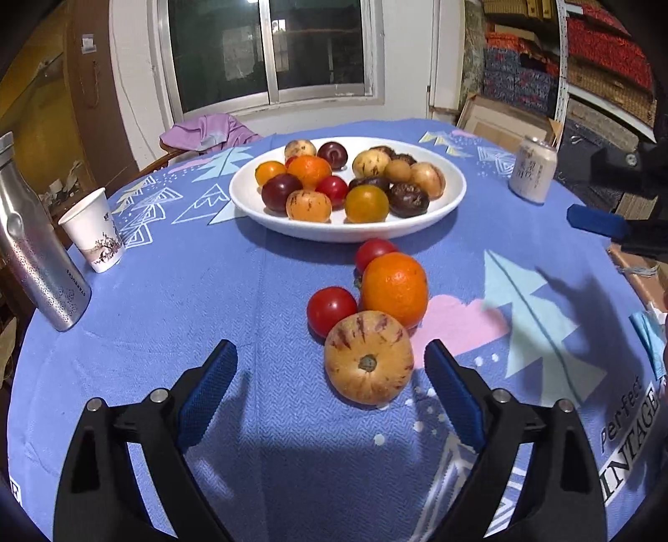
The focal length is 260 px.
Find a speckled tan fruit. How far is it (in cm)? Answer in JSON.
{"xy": [367, 349], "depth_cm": 11.1}
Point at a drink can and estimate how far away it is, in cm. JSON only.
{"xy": [534, 168], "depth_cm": 24.3}
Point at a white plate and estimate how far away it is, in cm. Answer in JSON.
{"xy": [244, 185], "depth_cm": 26.9}
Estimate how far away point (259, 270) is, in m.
0.20
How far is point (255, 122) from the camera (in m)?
1.11
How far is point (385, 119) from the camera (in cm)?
123.8
